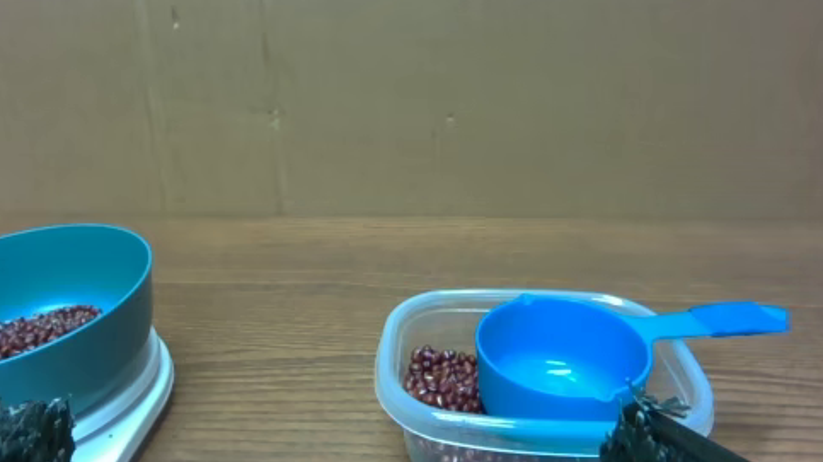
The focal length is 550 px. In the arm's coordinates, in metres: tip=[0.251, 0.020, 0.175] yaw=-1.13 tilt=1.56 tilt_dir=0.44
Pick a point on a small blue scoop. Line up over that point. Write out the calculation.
Small blue scoop: at (566, 355)
Where the gripper would land: below the image
Offset right in the image ≈ 0.124 m
Offset up in the image ≈ 0.193 m
Image right, in the arm's axes = (cos(yaw), sin(yaw)) = (cos(-1.13), sin(-1.13)) = (0.427, -0.904)
Image up, in the arm's axes = (-sin(yaw), cos(yaw)) = (0.904, 0.427)
Move = offset right · image right + offset up · image up = 0.124 · (0.427, -0.904) + 0.193 · (0.904, 0.427) = (0.227, -0.030) m
Target = tip + move = (0.251, 0.020) + (0.227, -0.030) = (0.478, -0.010) m
Distance to move = √(0.227² + (-0.030)²) = 0.229 m
Lined up already (within 0.02 m)? 0.229 ≥ 0.02, so no
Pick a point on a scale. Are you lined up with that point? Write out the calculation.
Scale: at (113, 427)
Where the gripper would land: below the image
Offset right in the image ≈ -0.146 m
Offset up in the image ≈ 0.173 m
Image right, in the arm's axes = (cos(yaw), sin(yaw)) = (cos(-1.13), sin(-1.13)) = (0.427, -0.904)
Image up, in the arm's axes = (-sin(yaw), cos(yaw)) = (0.904, 0.427)
Move = offset right · image right + offset up · image up = -0.146 · (0.427, -0.904) + 0.173 · (0.904, 0.427) = (0.094, 0.206) m
Target = tip + move = (0.251, 0.020) + (0.094, 0.206) = (0.345, 0.226) m
Distance to move = √(0.094² + 0.206²) = 0.226 m
Lined up (within 0.02 m)? 0.226 ≥ 0.02, so no
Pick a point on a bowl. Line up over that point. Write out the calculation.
Bowl: at (33, 271)
Where the gripper would land: below the image
Offset right in the image ≈ -0.234 m
Offset up in the image ≈ 0.276 m
Image right, in the arm's axes = (cos(yaw), sin(yaw)) = (cos(-1.13), sin(-1.13)) = (0.427, -0.904)
Image up, in the arm's axes = (-sin(yaw), cos(yaw)) = (0.904, 0.427)
Move = offset right · image right + offset up · image up = -0.234 · (0.427, -0.904) + 0.276 · (0.904, 0.427) = (0.150, 0.329) m
Target = tip + move = (0.251, 0.020) + (0.150, 0.329) = (0.401, 0.349) m
Distance to move = √(0.150² + 0.329²) = 0.362 m
Lined up already (within 0.02 m)? 0.362 ≥ 0.02, so no
